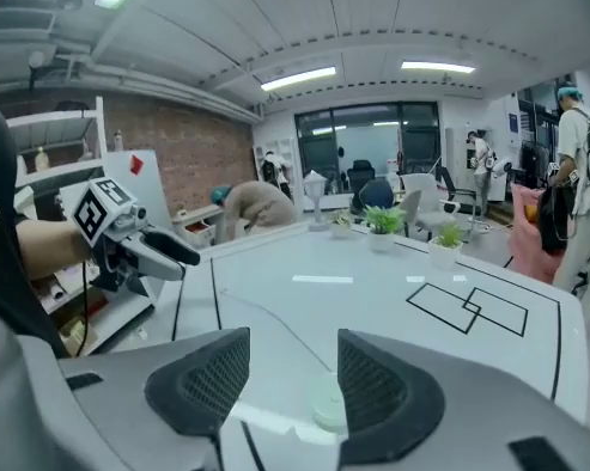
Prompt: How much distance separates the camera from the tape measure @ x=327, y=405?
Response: 0.13 m

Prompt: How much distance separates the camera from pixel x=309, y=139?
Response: 4.46 m

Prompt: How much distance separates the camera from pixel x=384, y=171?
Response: 4.14 m

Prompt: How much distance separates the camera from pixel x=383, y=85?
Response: 3.24 m

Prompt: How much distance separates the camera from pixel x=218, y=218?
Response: 2.68 m

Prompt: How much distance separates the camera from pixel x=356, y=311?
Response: 0.24 m

